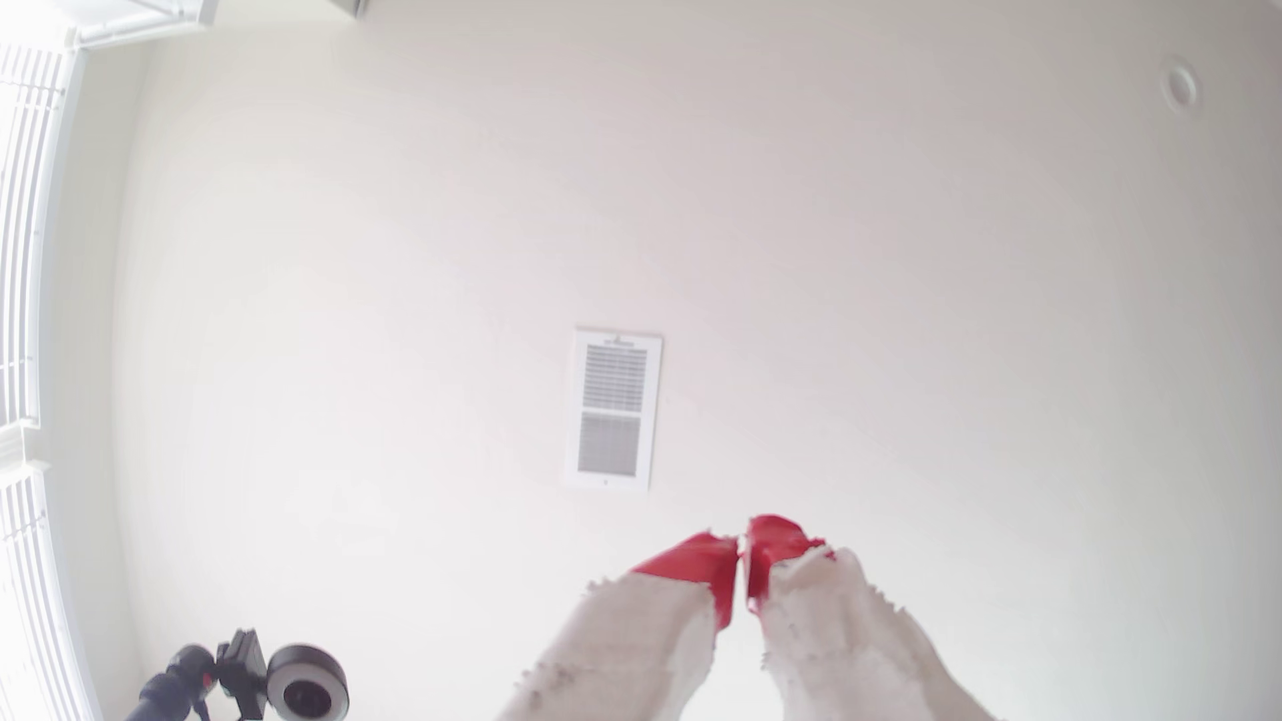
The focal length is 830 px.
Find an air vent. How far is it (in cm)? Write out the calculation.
Location: (616, 359)
Endpoints: (605, 488), (619, 334)
Span in pixels = √((619 − 605)² + (488 − 334)²) = 155 px
Actual span ≈ 20.2 cm
Depth = focal length × actual span / span in pixels = 830 × 20.2 / 155 = 108.2 cm
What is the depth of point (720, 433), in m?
1.049
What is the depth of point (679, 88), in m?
0.977
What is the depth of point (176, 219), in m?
1.013
